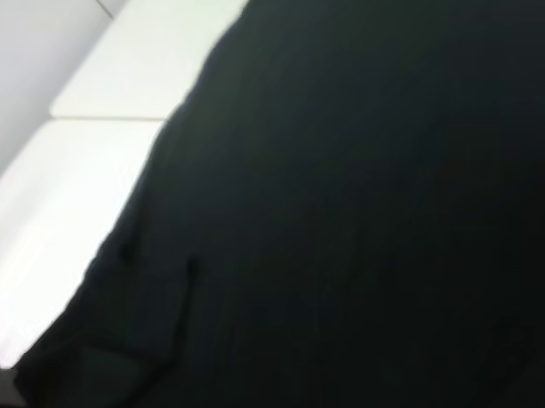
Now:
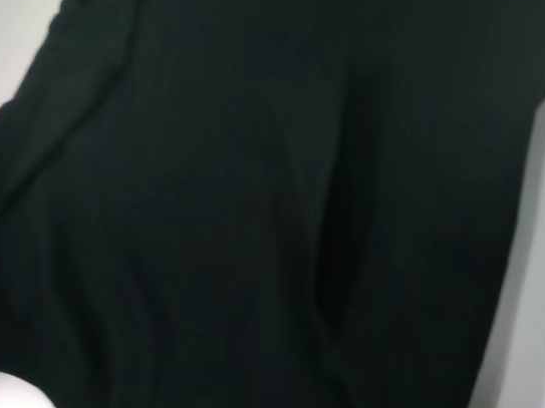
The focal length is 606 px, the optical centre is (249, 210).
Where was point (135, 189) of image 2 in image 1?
out of view
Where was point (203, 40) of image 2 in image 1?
[273, 374]
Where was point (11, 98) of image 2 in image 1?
[34, 344]
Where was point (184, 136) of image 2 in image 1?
out of view
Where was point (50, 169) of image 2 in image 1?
out of view
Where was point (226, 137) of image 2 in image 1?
out of view
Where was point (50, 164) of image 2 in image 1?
out of view
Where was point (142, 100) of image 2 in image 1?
out of view
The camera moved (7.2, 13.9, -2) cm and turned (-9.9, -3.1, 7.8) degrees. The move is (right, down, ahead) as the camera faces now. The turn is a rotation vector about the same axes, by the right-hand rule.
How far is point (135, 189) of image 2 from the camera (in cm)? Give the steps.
In image 1: out of view, so can't triangulate
Estimated depth ≈ 37.5 cm
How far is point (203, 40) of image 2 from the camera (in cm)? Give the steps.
In image 1: (273, 374)
Lens distortion: small
With the camera's turn undone = (273, 374) rotated by (9.9, 3.1, -7.8) degrees = (319, 260)
Disparity in y = 260 - 40 = 220 px
Pixels from centre = 260 - 210 = 50 px
Depth = (focal length × move down - pixels from centre × move ahead) / disparity = (606 × 13.9 - 50 × (-2)) / 220 = (8423.4 - (-100)) / 220 = 8523.4 / 220 = 38.7 cm
